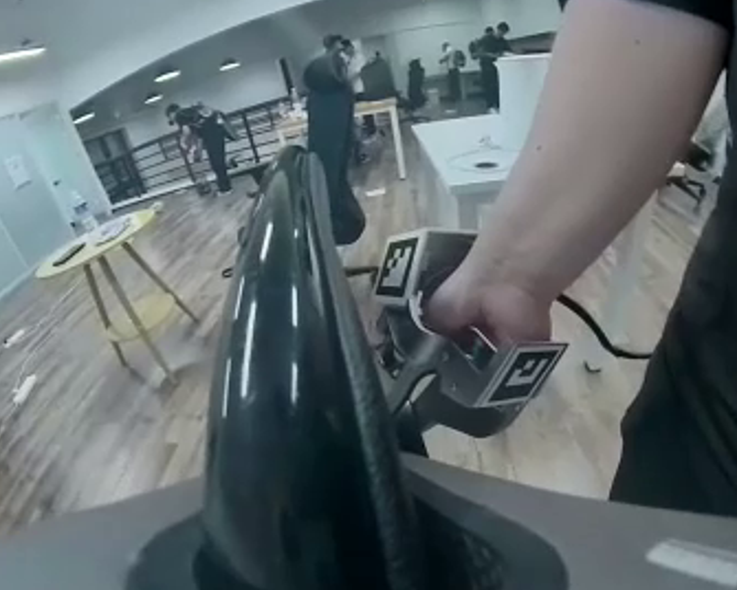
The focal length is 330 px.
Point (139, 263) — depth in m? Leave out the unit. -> 1.39
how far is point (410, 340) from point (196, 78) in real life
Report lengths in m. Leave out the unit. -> 5.54
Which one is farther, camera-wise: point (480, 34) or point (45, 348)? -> point (480, 34)
